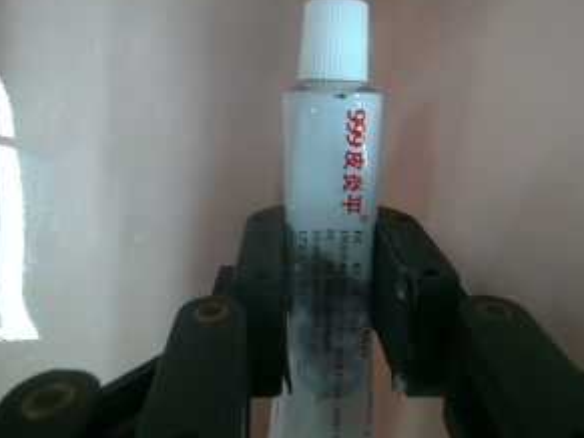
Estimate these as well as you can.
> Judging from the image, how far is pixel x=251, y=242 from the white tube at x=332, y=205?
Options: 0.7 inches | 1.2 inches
0.7 inches
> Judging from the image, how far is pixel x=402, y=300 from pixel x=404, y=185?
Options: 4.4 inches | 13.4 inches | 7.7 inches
4.4 inches
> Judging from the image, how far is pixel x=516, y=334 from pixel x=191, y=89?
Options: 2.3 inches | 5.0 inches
5.0 inches
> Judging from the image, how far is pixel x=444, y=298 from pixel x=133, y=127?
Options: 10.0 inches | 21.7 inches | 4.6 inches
4.6 inches
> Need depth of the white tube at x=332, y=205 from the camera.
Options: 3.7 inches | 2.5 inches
3.7 inches
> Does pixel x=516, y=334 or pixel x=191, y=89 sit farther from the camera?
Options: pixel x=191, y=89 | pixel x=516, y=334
pixel x=191, y=89
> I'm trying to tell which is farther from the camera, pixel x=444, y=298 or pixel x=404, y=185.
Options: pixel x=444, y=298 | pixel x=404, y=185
pixel x=404, y=185
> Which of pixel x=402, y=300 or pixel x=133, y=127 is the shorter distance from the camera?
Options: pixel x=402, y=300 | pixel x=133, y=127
pixel x=402, y=300
